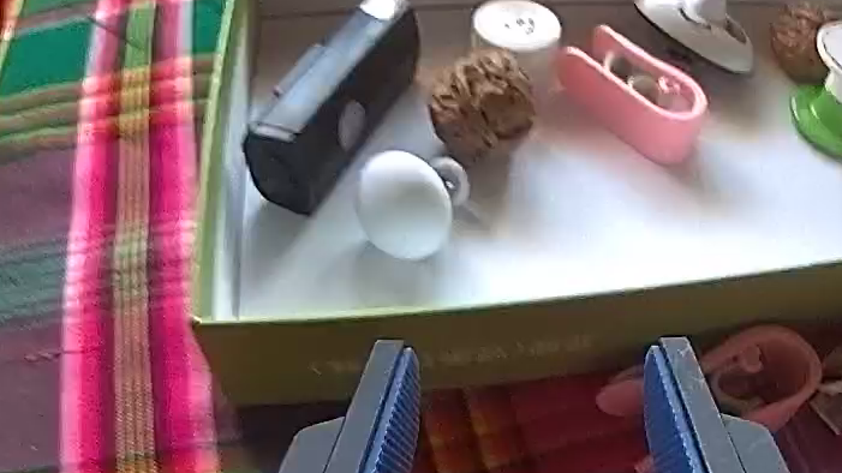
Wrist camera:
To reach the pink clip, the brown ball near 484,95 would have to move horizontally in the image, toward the right.
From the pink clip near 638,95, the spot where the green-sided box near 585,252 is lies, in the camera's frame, 1.7 centimetres left, 4.3 centimetres down and 1.8 centimetres back.
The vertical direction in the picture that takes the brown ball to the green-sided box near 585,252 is down.
